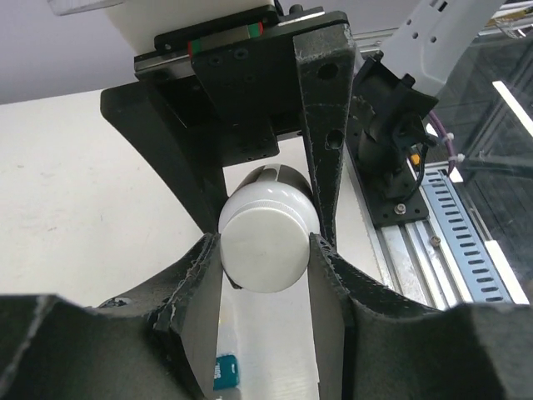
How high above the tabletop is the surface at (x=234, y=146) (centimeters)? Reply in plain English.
It's 24.4cm up.
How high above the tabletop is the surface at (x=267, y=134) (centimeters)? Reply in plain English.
It's 25.1cm up.
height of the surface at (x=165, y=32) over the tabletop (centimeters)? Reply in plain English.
Its height is 30.6cm.
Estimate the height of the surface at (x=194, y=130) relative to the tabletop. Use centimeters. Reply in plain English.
Its height is 26.0cm.
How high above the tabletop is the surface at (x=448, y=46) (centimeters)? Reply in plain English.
It's 18.1cm up.
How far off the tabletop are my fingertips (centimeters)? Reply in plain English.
The tips are 23.2cm up.
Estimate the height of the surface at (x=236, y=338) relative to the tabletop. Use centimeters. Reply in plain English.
Its height is 0.0cm.
